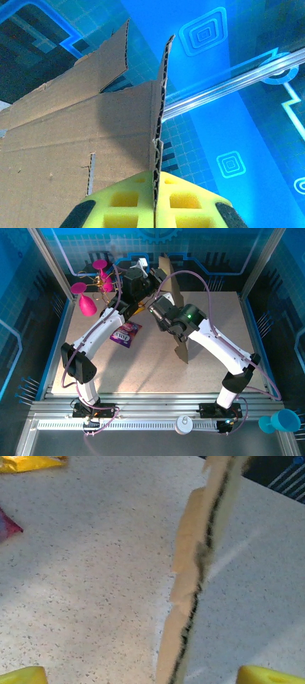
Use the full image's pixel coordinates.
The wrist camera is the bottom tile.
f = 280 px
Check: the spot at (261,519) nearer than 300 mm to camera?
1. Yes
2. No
2

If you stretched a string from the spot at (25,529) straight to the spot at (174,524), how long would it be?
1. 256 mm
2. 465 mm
1

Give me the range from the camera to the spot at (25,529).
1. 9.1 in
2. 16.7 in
2

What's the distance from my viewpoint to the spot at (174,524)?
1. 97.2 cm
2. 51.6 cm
2

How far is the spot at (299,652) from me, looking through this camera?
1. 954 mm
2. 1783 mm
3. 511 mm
3

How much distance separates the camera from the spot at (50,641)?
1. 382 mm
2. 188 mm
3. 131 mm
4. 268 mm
1

